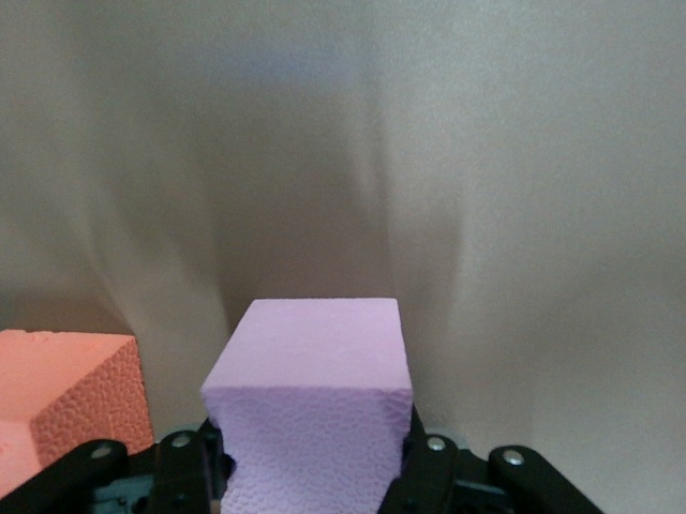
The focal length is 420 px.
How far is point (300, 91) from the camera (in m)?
0.15
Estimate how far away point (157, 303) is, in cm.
17.7
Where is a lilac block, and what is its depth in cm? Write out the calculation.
Position in the image: (308, 388)
Opposite edges: (206, 406), (411, 406)
Size in the image = 411 - 206 = 205 px
Real size ~ 5.7 cm
Distance from the camera = focal length * real size / size in the image = 420 * 5.7 / 205 = 11.7 cm
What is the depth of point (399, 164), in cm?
15.3
